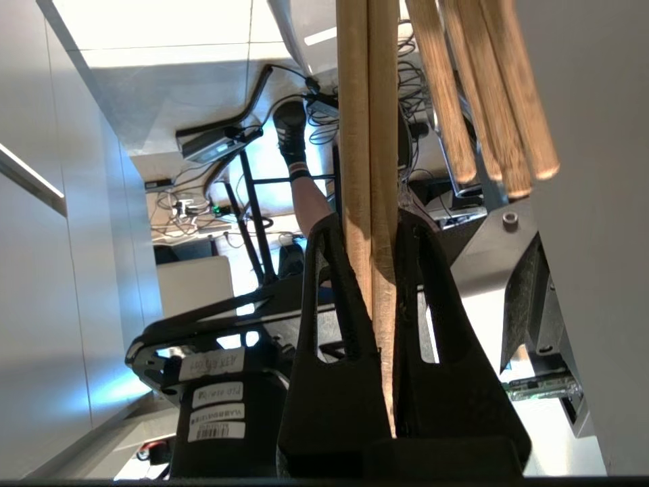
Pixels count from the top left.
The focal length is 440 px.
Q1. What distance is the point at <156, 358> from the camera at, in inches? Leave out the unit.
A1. 12.5

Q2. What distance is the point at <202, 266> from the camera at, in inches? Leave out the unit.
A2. 102.6

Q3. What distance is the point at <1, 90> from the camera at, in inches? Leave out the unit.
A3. 21.0

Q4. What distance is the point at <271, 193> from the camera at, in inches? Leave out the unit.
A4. 64.9

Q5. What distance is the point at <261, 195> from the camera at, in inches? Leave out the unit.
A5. 65.4

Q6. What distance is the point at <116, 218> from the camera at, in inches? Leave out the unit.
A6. 39.9

